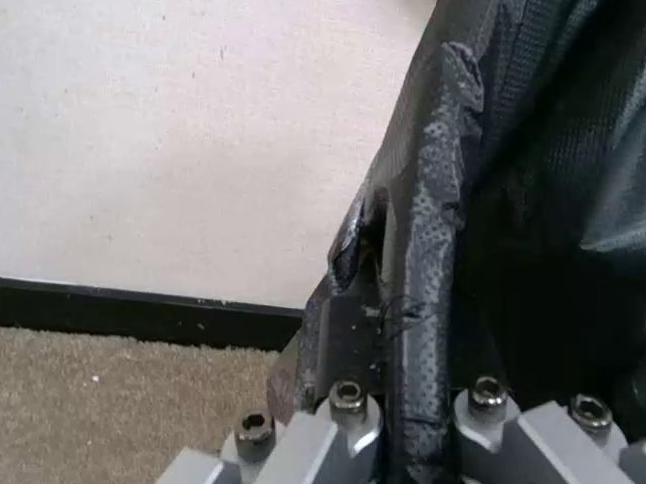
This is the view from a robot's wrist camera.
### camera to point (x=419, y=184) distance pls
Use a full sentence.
Point (x=419, y=184) appears at a camera distance of 11.0cm.

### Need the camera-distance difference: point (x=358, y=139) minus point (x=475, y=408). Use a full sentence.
Point (x=358, y=139) is more remote from the camera than point (x=475, y=408) by 41.8cm.

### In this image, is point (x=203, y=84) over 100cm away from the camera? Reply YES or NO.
NO

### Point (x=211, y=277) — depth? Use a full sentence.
Point (x=211, y=277) is at a depth of 59.0cm.

